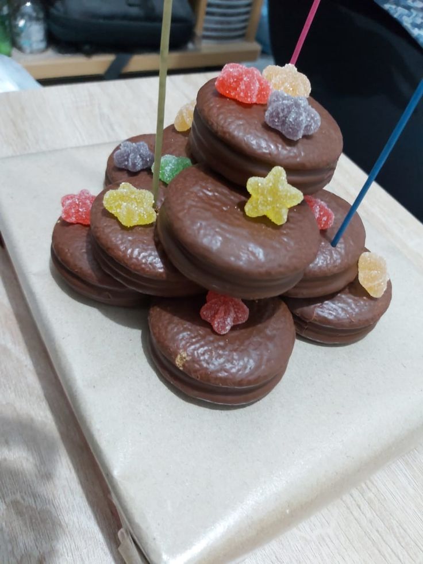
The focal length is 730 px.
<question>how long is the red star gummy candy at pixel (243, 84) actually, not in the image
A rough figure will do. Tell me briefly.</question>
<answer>My estimate is 1 inch.</answer>
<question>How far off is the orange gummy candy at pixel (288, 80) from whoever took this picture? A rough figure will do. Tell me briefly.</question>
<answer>It's roughly 14 inches from the lens.</answer>
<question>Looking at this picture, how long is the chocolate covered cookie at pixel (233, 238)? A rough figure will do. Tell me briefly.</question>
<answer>3 inches, roughly.</answer>
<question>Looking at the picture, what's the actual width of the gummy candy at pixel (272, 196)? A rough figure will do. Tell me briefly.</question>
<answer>Around 1 inch across.</answer>
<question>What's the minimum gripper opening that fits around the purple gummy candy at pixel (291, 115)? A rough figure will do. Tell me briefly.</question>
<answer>Approximately 1 inch.</answer>
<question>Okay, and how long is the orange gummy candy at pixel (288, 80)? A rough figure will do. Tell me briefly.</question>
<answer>I'd put the orange gummy candy at pixel (288, 80) at 1 inch.</answer>
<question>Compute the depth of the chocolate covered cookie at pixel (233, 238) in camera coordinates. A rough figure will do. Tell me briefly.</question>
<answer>Its depth is about 12 inches.</answer>
